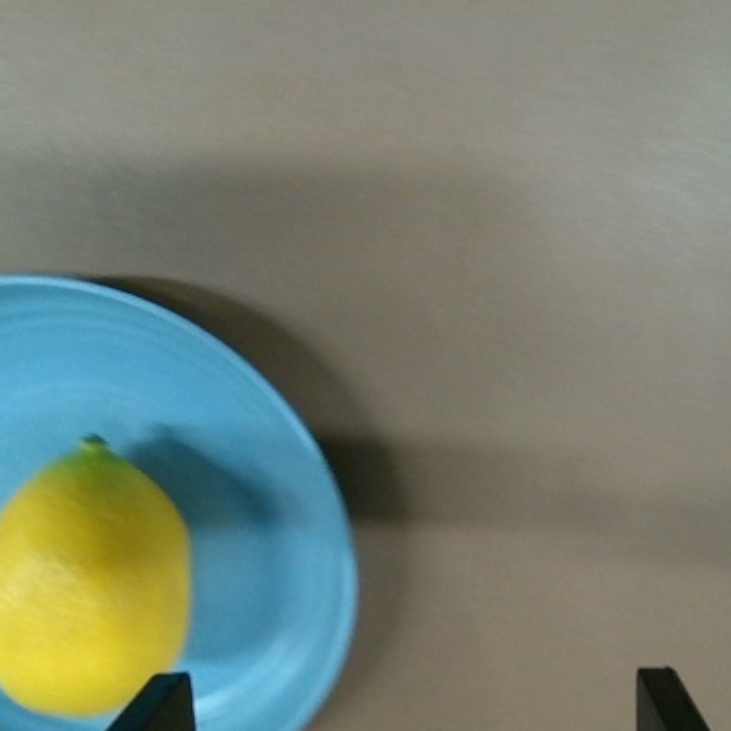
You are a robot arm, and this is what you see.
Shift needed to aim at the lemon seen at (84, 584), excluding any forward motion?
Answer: 4.0 inches left, then 0.0 inches up
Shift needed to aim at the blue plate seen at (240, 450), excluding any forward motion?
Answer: 2.6 inches left, then 1.3 inches up
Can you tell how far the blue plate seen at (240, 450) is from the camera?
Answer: 10.2 inches
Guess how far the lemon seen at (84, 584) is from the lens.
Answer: 8.6 inches
